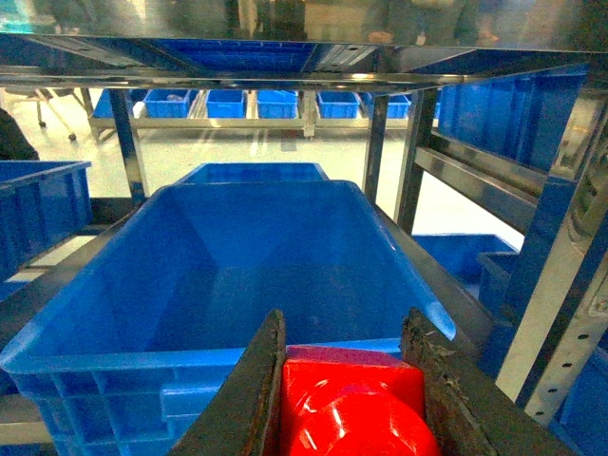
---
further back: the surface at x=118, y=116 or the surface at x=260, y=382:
The surface at x=118, y=116.
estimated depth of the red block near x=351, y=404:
7 centimetres.
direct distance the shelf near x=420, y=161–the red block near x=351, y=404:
101 centimetres.
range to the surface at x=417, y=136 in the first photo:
101 centimetres.
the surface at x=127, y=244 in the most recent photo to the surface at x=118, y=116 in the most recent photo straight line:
67 centimetres.
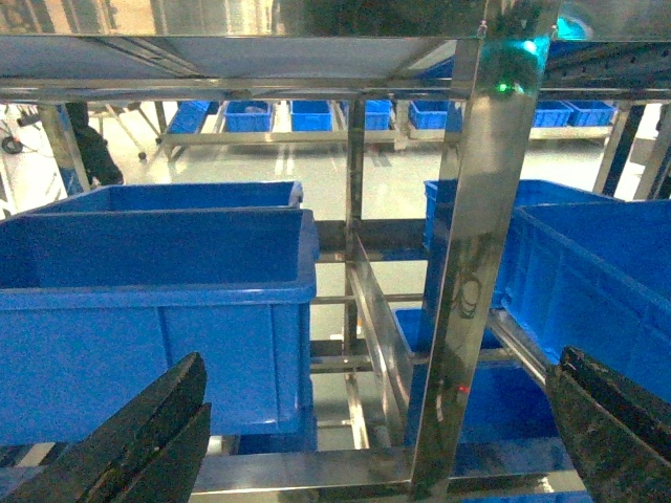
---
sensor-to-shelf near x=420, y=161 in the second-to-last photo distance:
101 centimetres.
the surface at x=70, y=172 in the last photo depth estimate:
97 centimetres.
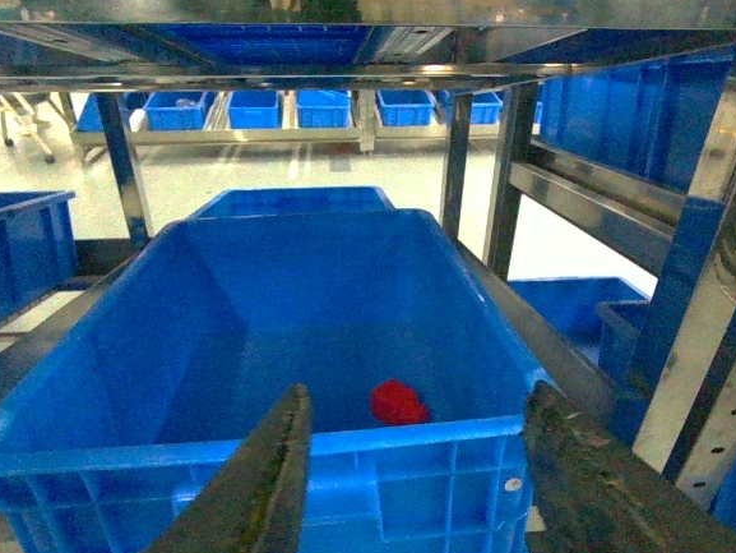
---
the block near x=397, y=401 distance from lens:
51 centimetres.
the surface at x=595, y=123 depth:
85 centimetres.
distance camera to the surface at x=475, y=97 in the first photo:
87 centimetres.
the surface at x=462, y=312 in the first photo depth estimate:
55 centimetres.
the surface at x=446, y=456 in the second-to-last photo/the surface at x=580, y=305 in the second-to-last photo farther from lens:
The surface at x=580, y=305 in the second-to-last photo.
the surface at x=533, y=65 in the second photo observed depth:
22 centimetres.
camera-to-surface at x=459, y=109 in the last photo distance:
101 centimetres.
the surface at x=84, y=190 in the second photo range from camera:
100 centimetres.
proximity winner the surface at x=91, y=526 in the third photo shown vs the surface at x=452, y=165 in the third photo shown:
The surface at x=91, y=526 in the third photo shown.
